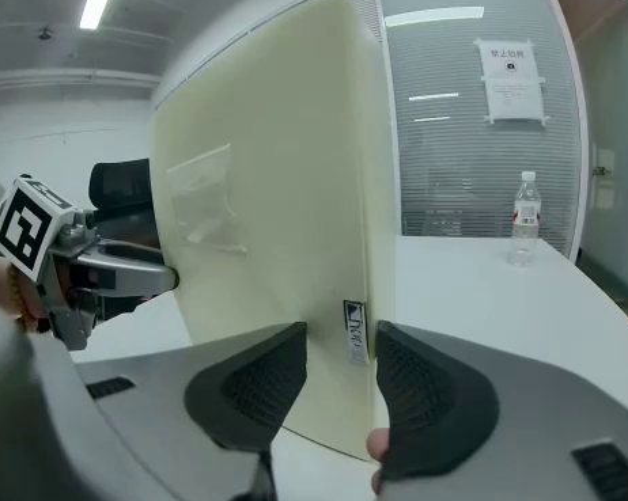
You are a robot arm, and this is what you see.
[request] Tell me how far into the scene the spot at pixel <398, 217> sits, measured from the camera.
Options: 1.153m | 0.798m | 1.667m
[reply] 1.153m
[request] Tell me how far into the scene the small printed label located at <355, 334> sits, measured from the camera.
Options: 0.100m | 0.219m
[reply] 0.100m
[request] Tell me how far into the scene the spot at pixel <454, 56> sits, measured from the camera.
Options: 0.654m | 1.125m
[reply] 0.654m
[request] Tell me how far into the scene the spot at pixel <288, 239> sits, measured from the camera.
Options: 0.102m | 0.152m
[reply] 0.102m
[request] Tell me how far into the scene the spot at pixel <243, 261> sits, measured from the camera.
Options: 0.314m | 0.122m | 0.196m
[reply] 0.122m
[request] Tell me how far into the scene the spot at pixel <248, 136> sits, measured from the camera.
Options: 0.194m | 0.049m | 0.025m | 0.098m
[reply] 0.098m
